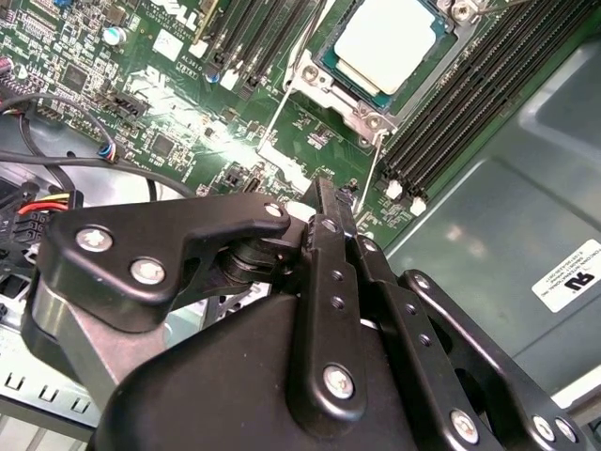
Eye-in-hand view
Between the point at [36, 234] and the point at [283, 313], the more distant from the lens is the point at [36, 234].
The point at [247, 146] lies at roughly 9 inches from the camera.
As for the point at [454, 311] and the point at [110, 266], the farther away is the point at [454, 311].
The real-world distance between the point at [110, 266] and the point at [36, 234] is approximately 5 inches.
